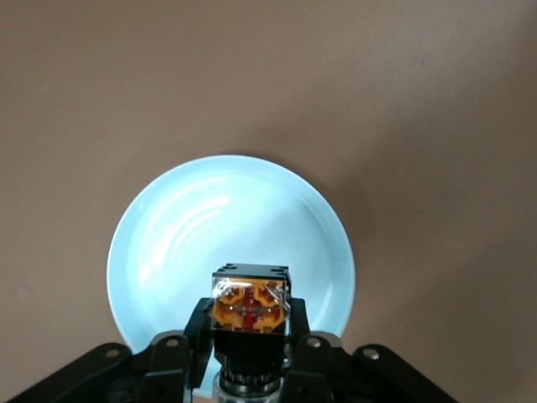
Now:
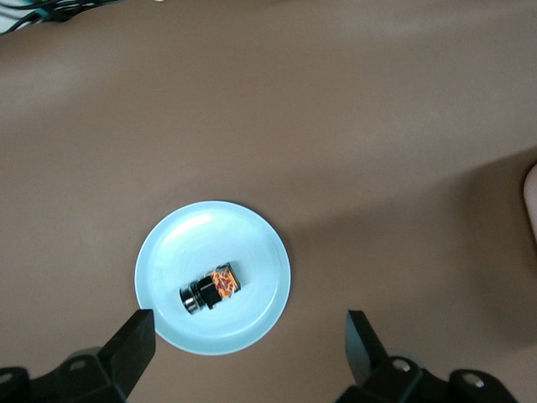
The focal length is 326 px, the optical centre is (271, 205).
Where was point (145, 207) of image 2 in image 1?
[97, 206]
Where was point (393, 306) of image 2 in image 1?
[516, 228]
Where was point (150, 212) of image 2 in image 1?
[107, 211]
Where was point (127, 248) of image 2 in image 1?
[93, 272]
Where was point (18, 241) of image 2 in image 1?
out of view
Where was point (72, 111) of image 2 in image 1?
out of view
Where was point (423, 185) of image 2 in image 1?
[511, 21]
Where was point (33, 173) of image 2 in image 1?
out of view
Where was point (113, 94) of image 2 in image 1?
out of view
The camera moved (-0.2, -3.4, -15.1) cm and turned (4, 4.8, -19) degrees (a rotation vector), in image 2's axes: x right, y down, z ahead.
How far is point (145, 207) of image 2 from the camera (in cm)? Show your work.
Same point in image 1: (97, 206)
Lens distortion: small
Without the rotation = (97, 206) rotated by (-4, -4.8, 19) degrees = (67, 165)
Parallax in x = 67 − 145 = -78 px
Pixels from centre = 67 − 271 = -204 px
Depth = (focal length × move right − pixels from centre × move ahead) / parallax = (326 × (-0.2) − (-204) × (-15.1)) / (-78) = (-65.2 − 3080.4) / (-78) = -3145.6 / (-78) = 40.3 cm
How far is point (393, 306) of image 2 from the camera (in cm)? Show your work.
Same point in image 1: (516, 228)
Lens distortion: small
Without the rotation = (516, 228) rotated by (-4, -4.8, 19) degrees = (456, 320)
Parallax in x = 456 − 393 = 63 px
Pixels from centre = 456 − 271 = 185 px
Depth = (focal length × move right − pixels from centre × move ahead) / parallax = (326 × (-0.2) − 185 × (-15.1)) / 63 = (-65.2 − (-2793.5)) / 63 = 2728.3 / 63 = 43.3 cm
